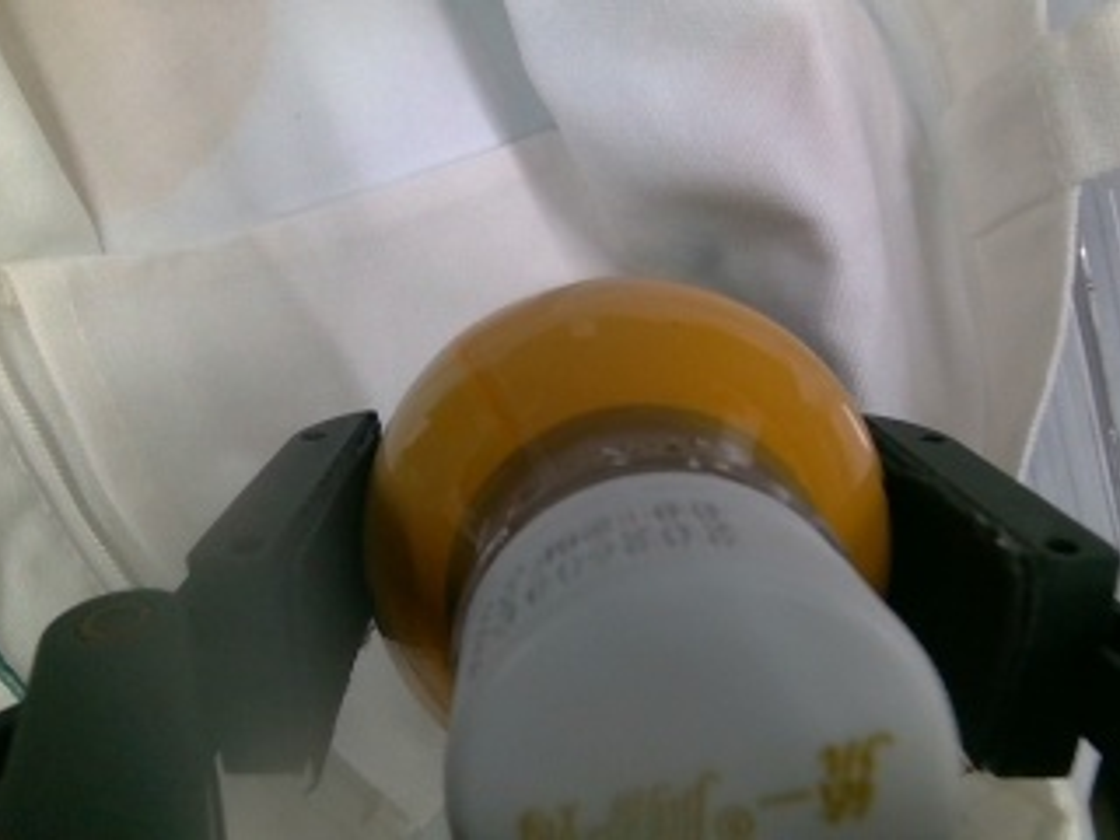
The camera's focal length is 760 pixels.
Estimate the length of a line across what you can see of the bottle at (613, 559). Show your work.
Real size ≈ 5.9 cm
Endpoints: (369, 561), (887, 557)
Size in the image = sqrt((887 - 369)^2 + (561 - 557)^2) = 518 px
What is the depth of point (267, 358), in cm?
20.0
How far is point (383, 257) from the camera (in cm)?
20.1
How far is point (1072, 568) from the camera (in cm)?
6.8
